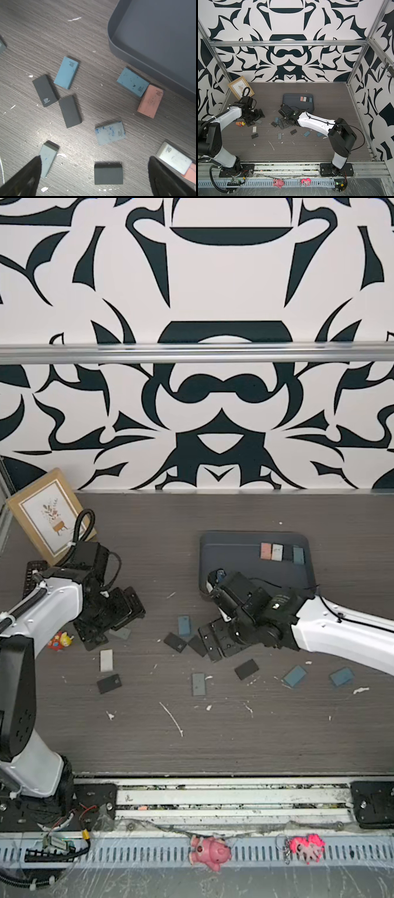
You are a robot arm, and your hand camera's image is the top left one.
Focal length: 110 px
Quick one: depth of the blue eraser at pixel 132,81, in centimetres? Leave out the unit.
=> 17
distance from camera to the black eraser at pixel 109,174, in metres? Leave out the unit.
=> 0.17
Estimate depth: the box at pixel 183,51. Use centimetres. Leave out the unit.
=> 17
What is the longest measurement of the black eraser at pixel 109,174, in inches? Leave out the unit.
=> 2
